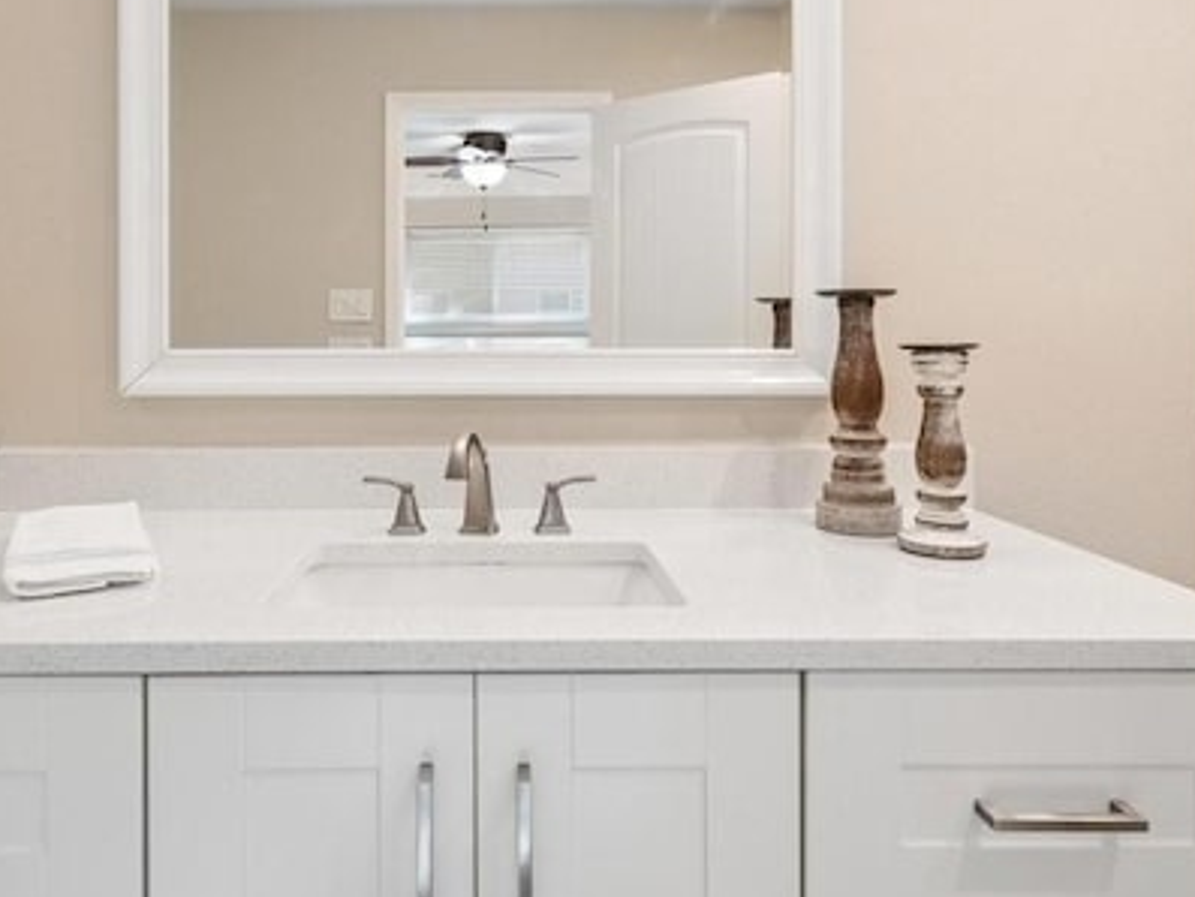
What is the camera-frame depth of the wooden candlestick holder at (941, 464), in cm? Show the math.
Edges: (943, 342), (941, 559)
Physical size across the line of sight ~ 27.9 cm
Apparent size = sqrt((943 - 941)**2 + (559 - 342)**2) = 217 px
Focal length ~ 970 px
Depth = focal length * physical size / apparent size = 970 * 27.9 / 217 = 124.7 cm
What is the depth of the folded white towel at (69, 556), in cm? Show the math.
Edges: (1, 563), (152, 545)
Physical size across the line of sight ~ 16.9 cm
Apparent size = sqrt((152 - 1)**2 + (563 - 545)**2) = 152 px
Depth = focal length * physical size / apparent size = 970 * 16.9 / 152 = 107.8 cm
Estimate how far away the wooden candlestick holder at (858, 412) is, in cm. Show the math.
Edges: (858, 287), (858, 536)
Physical size across the line of sight ~ 34.7 cm
Apparent size = 536 - 287 = 249 px
Depth = focal length * physical size / apparent size = 970 * 34.7 / 249 = 135.2 cm
